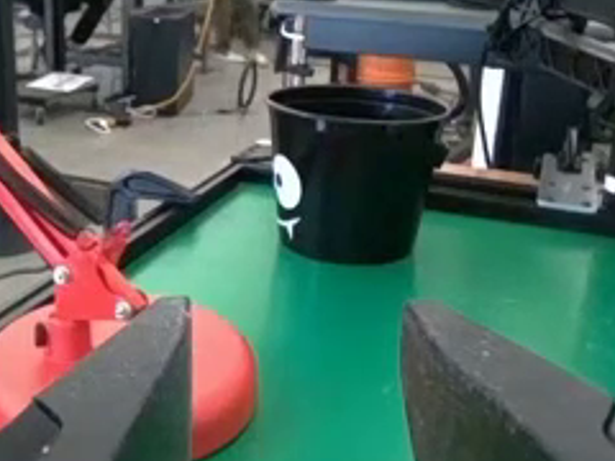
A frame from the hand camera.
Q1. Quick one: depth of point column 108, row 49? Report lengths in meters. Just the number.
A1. 5.112

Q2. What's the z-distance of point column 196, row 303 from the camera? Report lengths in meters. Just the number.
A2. 0.566

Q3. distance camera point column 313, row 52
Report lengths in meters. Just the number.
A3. 1.159

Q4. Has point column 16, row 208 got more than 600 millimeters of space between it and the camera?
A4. nope

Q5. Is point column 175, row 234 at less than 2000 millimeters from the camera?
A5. yep

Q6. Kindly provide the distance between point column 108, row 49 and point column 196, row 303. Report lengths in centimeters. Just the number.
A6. 484.6

